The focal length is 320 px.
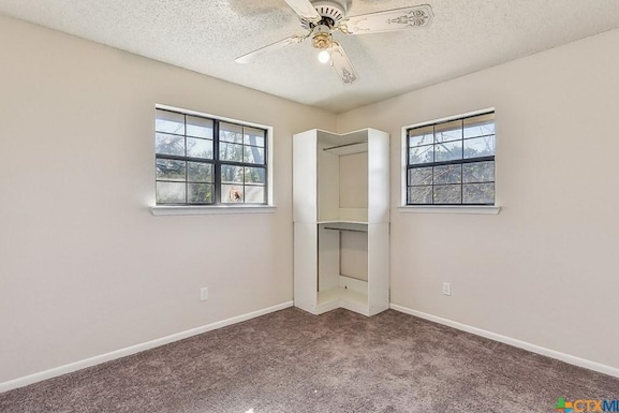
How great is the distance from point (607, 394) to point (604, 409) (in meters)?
0.21

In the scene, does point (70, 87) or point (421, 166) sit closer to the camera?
point (70, 87)

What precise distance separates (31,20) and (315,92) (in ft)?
8.23

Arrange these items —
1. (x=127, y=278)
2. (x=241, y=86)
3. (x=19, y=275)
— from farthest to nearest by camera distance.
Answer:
(x=241, y=86) → (x=127, y=278) → (x=19, y=275)

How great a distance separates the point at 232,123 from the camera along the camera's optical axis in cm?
348

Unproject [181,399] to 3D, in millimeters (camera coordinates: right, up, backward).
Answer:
(-837, -1262, -2112)

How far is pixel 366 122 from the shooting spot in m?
4.13

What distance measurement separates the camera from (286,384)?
7.51ft

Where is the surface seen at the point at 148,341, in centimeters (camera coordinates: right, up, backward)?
(-141, -118, -281)

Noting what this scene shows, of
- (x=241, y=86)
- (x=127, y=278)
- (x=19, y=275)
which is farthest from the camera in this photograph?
(x=241, y=86)

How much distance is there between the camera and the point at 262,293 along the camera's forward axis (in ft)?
12.0

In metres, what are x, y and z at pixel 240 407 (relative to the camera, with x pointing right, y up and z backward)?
(-0.43, -1.26, -2.04)

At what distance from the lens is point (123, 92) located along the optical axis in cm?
266

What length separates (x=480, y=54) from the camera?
2759 mm

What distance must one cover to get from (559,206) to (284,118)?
111 inches

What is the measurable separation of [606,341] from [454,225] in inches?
54.5

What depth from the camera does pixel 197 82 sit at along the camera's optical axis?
311 centimetres

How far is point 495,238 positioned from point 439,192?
751 millimetres

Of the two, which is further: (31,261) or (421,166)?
(421,166)

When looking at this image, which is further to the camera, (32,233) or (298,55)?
(298,55)

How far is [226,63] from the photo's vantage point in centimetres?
291

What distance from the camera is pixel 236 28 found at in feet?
7.55

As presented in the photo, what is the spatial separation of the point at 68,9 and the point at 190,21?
77cm
